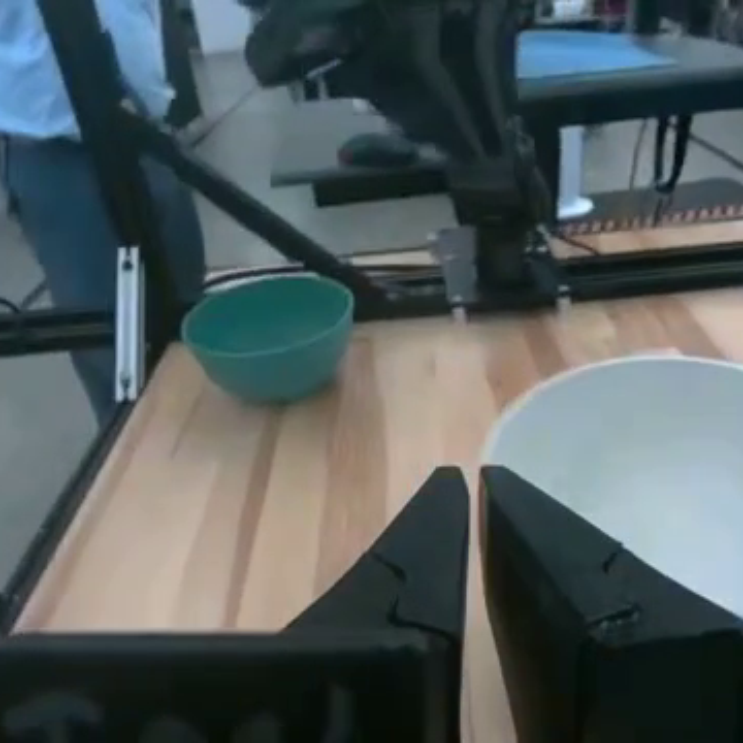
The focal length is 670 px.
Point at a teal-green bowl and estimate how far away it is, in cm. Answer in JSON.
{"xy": [267, 331], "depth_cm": 64.1}
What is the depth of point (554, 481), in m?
0.29
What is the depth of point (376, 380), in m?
0.61
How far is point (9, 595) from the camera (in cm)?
42.6
